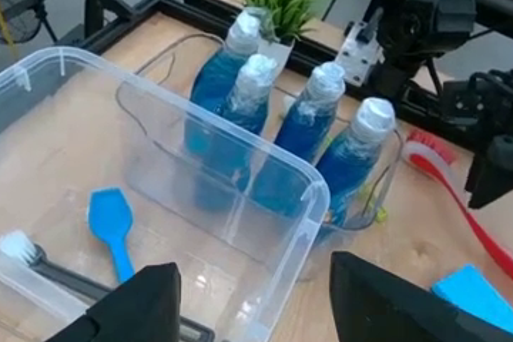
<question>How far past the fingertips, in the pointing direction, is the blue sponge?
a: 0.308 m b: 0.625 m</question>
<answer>a</answer>
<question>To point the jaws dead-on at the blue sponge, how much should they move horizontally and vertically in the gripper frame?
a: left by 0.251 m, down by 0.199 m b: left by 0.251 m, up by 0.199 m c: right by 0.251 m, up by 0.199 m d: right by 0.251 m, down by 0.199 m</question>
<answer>d</answer>
